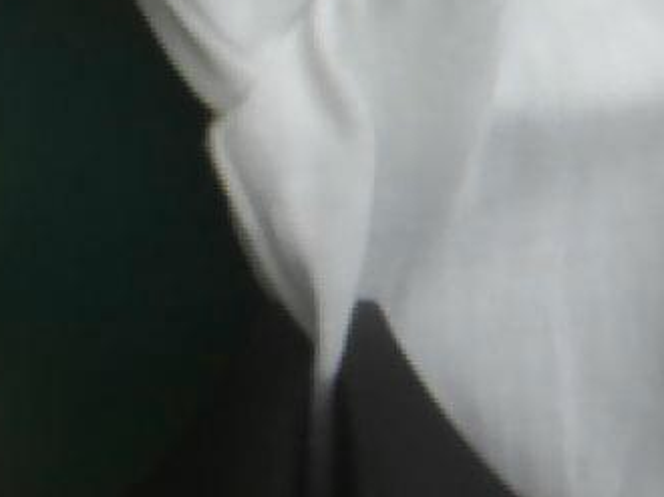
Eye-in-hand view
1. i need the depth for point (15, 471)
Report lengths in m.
Roughly 0.116 meters.
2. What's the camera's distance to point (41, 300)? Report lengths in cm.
About 11.1 centimeters from the camera.
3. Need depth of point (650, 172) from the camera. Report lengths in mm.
Approximately 130 millimeters.
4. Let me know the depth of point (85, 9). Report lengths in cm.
Point (85, 9) sits about 10.5 centimeters away.
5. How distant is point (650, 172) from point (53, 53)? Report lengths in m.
It's about 0.077 meters.
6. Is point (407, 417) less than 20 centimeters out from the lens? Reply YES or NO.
YES.
